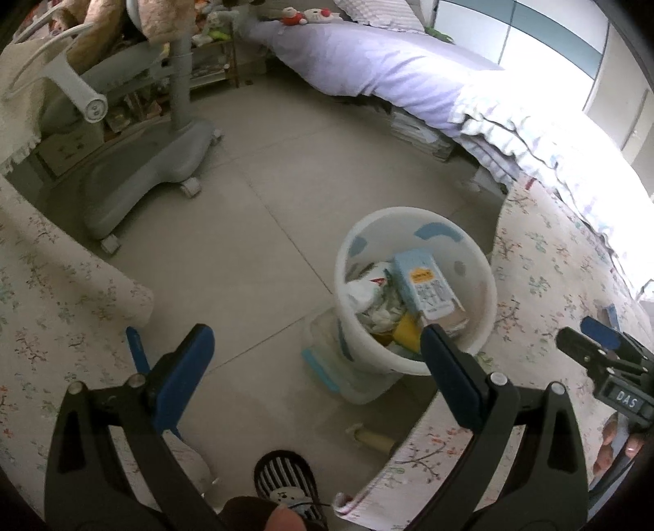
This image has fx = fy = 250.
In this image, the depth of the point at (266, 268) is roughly 58.4 cm.
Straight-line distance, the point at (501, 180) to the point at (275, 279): 61.7 cm.
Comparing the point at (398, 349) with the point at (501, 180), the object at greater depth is the point at (501, 180).
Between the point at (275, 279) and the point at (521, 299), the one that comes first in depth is the point at (521, 299).
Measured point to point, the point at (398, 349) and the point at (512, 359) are 14.0 cm apart.
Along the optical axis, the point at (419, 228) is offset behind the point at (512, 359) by 11.4 cm.
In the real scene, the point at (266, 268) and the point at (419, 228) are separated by 38.4 cm, point to point.
